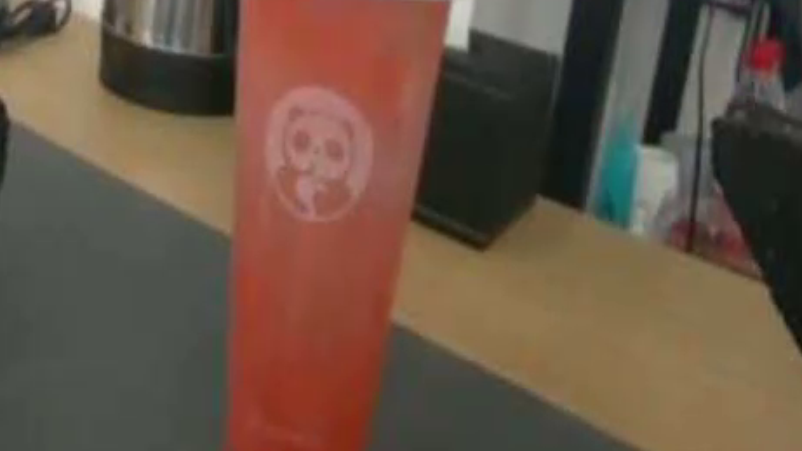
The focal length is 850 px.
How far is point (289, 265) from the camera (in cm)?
30.6
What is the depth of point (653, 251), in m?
0.650
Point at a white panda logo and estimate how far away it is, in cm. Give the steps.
Location: (317, 129)
Edge pixels: (267, 154), (371, 154)
Apparent size = 371 − 267 = 104 px
Physical size ≈ 3.7 cm
Depth = focal length × physical size ÷ apparent size = 850 × 3.7 ÷ 104 = 30.2 cm
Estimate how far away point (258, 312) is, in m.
0.318
